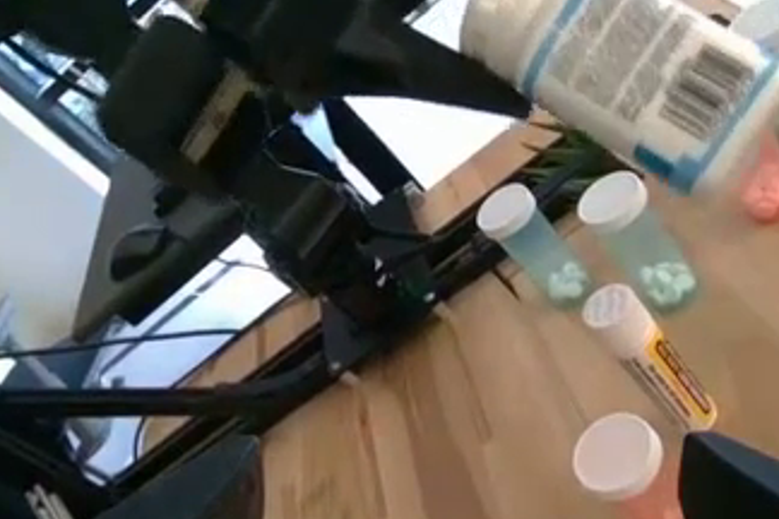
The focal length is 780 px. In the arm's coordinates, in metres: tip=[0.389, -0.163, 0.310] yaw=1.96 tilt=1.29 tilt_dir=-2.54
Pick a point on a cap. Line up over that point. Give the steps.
Cap: at (616, 460)
Going straight down, the gripper lands: below the picture
Offset right in the picture ≈ -0.014 m
Offset up in the picture ≈ 0.079 m
Picture right, in the arm's axes = (cos(yaw), sin(yaw)) = (cos(1.96), sin(1.96)) = (-0.379, 0.925)
Picture up, in the arm's axes = (-sin(yaw), cos(yaw)) = (-0.925, -0.379)
Move = offset right * picture right + offset up * picture up = -0.014 * (-0.379, 0.925) + 0.079 * (-0.925, -0.379) = (-0.068, -0.043) m
New position = tip + move = (0.389, -0.163) + (-0.068, -0.043) = (0.321, -0.206) m
Length of the move = sqrt((-0.068)^2 + (-0.043)^2) = 0.080 m
Already lined up (within 0.02 m)? 0.080 >= 0.02, so no
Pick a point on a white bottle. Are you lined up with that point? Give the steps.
White bottle: at (616, 56)
Going straight down, the gripper lands: below the picture
Offset right in the picture ≈ 0.039 m
Offset up in the picture ≈ 0.151 m
Picture right, in the arm's axes = (cos(yaw), sin(yaw)) = (cos(1.96), sin(1.96)) = (-0.379, 0.925)
Picture up, in the arm's axes = (-sin(yaw), cos(yaw)) = (-0.925, -0.379)
Move = offset right * picture right + offset up * picture up = 0.039 * (-0.379, 0.925) + 0.151 * (-0.925, -0.379) = (-0.154, -0.021) m
New position = tip + move = (0.389, -0.163) + (-0.154, -0.021) = (0.235, -0.184) m
Length of the move = sqrt((-0.154)^2 + (-0.021)^2) = 0.155 m
Lined up (within 0.02 m)? 0.155 >= 0.02, so no
